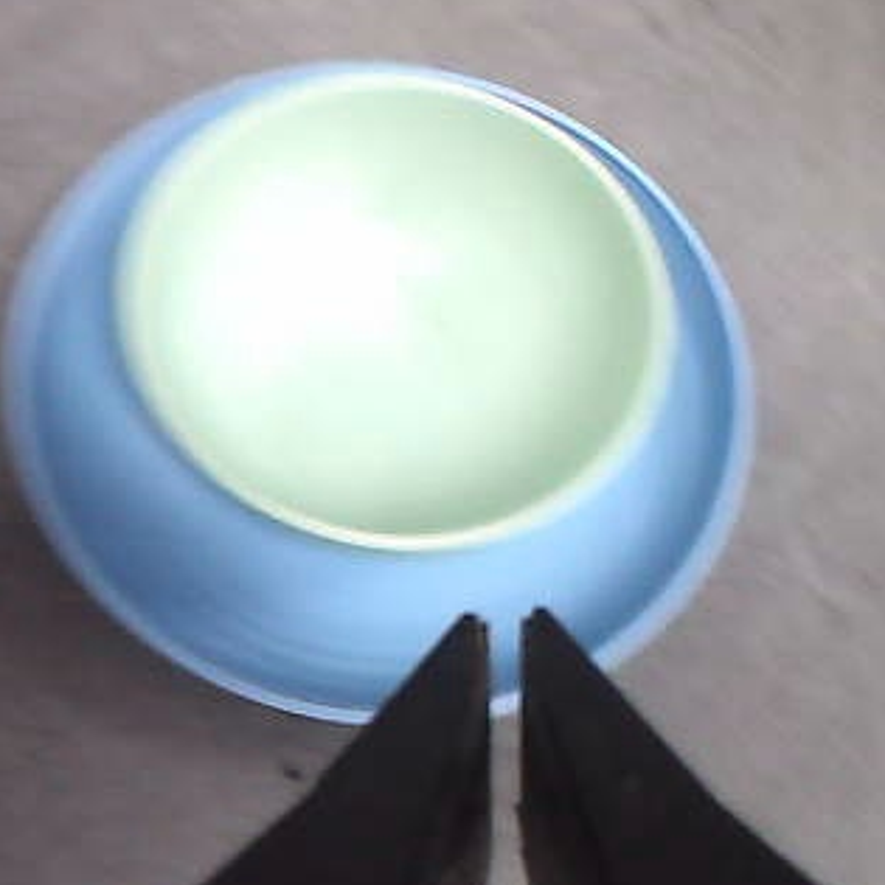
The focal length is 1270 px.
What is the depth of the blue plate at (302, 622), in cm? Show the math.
True size ~ 19.8 cm
Edge pixels: (8, 418), (744, 361)
Size in the image = sqrt((744 - 8)**2 + (418 - 361)**2) = 738 px
Distance = focal length * true size / size in the image = 1270 * 19.8 / 738 = 34.1 cm
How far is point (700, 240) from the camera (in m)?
0.414
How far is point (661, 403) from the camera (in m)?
0.359
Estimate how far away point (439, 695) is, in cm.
10.2
